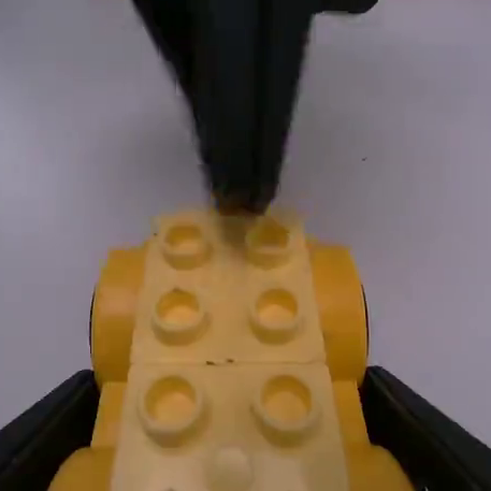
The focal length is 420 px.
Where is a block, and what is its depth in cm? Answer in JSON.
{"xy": [235, 427], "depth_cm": 6.0}
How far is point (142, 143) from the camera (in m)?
0.183
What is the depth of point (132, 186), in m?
0.163
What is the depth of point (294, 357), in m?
0.068
